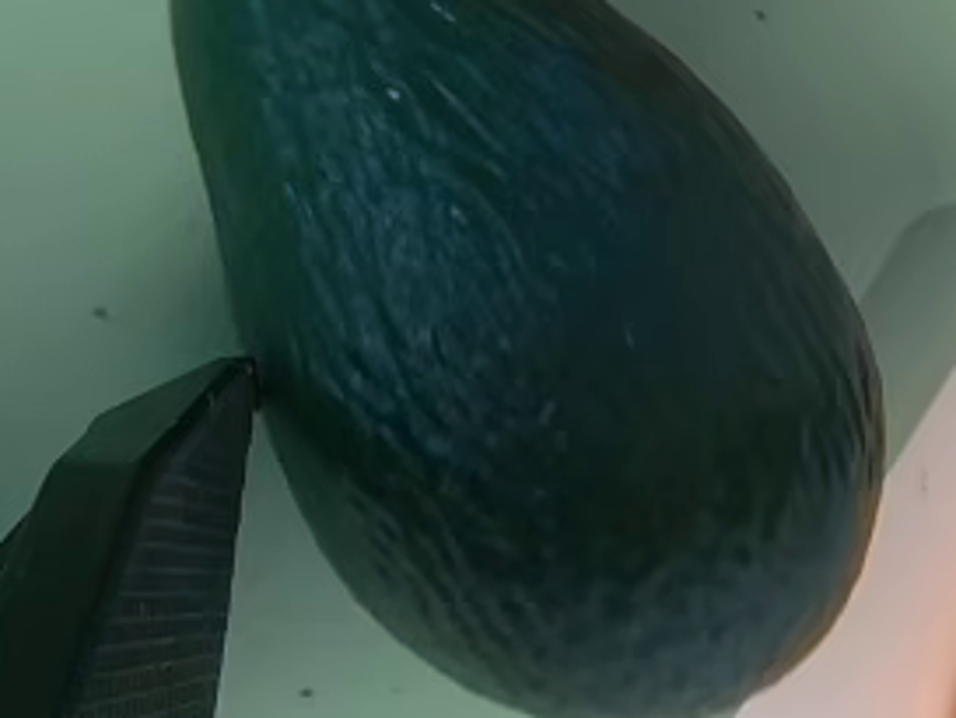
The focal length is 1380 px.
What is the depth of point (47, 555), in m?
0.093
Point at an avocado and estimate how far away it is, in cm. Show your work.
Location: (555, 337)
Edges: (256, 361), (791, 193)
Size in the image = √((791 - 256)² + (361 - 193)²) = 561 px
True size ≈ 5.4 cm
Distance from the camera = focal length × true size / size in the image = 1380 × 5.4 / 561 = 13.3 cm
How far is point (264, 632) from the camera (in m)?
0.159
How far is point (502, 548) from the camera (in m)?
0.126
